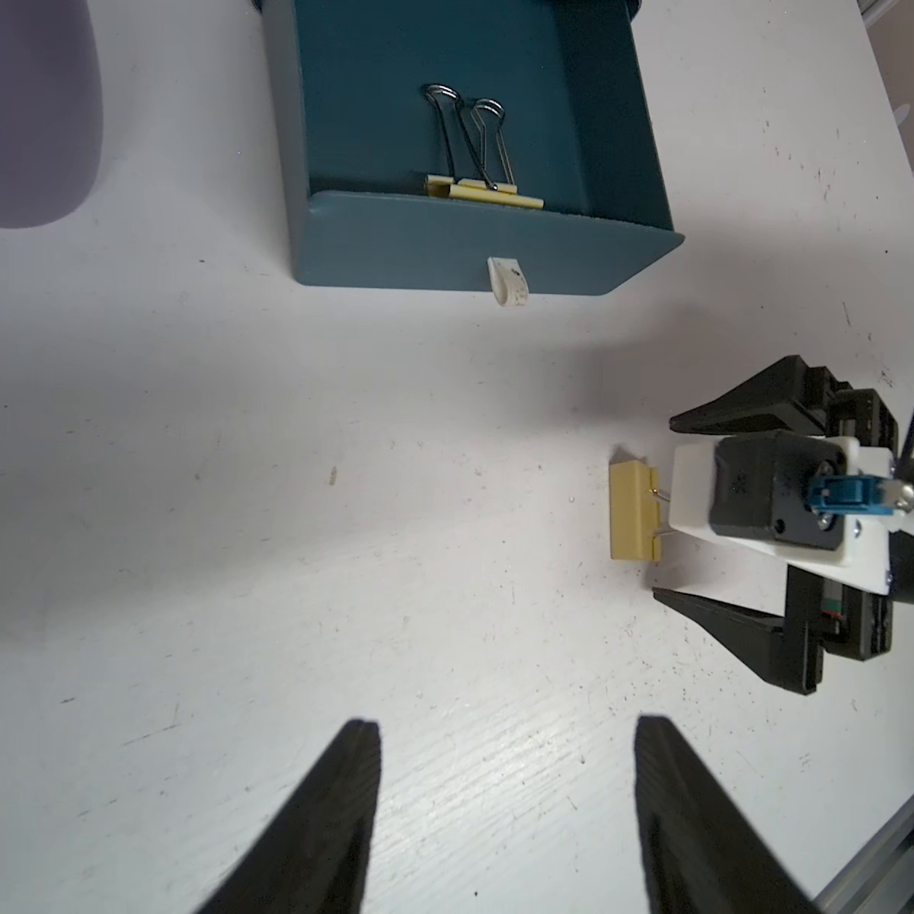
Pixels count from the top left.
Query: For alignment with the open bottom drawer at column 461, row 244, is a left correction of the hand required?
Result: yes
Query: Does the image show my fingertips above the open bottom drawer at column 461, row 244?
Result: No.
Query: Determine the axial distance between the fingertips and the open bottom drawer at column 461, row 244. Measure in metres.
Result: Close to 0.178 m.
